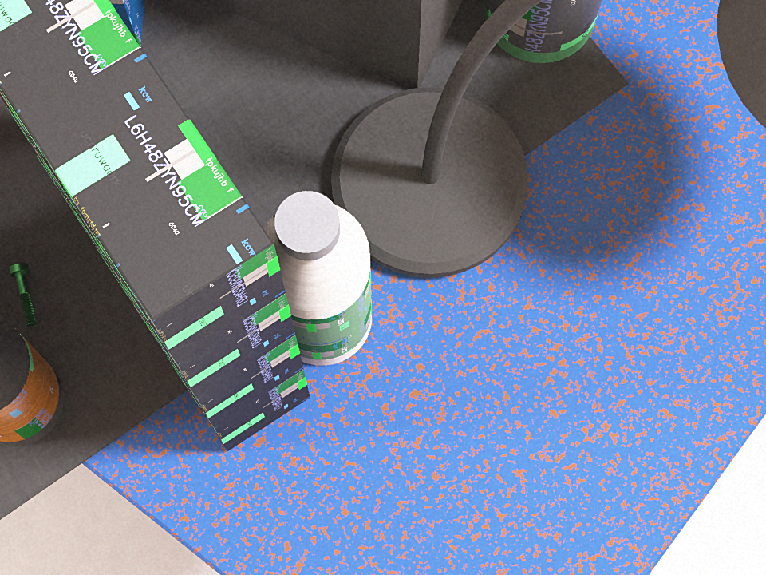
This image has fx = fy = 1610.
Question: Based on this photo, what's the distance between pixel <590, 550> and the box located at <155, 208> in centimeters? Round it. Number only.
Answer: 38

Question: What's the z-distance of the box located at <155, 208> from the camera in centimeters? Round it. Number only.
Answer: 62

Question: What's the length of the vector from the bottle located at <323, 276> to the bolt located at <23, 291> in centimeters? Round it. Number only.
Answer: 23

